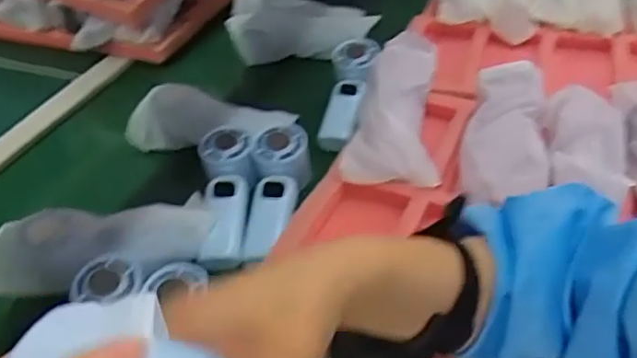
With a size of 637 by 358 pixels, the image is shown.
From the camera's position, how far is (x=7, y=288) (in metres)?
0.519

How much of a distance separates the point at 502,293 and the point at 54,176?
2.087ft

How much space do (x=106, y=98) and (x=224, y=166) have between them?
29.0 cm

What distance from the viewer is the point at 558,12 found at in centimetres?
76.3

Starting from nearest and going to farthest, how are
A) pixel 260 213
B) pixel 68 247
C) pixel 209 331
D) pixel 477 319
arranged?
1. pixel 209 331
2. pixel 477 319
3. pixel 68 247
4. pixel 260 213

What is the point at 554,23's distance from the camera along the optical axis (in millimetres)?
762

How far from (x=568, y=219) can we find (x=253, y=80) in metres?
0.543

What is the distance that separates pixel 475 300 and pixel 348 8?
0.569 m

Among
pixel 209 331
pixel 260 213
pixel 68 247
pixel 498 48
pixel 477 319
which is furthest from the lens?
pixel 498 48

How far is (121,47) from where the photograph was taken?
83.7cm

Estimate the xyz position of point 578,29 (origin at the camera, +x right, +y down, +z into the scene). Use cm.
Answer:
(32.0, -18.4, 75.6)

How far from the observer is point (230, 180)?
599mm

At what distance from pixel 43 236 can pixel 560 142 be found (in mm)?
460

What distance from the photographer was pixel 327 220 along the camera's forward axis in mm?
558

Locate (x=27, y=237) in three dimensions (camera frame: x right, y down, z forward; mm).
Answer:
(-245, 50, 515)

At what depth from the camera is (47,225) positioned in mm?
529

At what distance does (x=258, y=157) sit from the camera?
1.970 feet

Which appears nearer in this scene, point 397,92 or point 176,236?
point 176,236

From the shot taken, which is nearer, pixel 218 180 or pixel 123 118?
pixel 218 180

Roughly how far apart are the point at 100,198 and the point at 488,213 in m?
0.603

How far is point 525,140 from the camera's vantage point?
0.556 m

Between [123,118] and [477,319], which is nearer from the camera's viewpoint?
[477,319]

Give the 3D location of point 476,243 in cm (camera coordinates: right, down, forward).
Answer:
(9.7, 4.0, 37.8)
